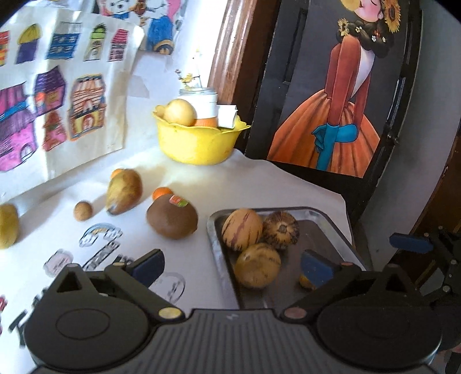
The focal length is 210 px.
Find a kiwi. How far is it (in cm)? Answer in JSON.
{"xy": [172, 219], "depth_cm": 24.0}
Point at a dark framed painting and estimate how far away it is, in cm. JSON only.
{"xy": [331, 95], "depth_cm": 71.6}
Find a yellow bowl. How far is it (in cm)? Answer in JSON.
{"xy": [199, 142], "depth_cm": 38.8}
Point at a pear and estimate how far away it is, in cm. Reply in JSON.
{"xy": [124, 191], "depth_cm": 26.0}
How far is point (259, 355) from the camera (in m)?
0.040
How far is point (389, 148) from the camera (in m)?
0.923
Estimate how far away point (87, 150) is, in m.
0.302
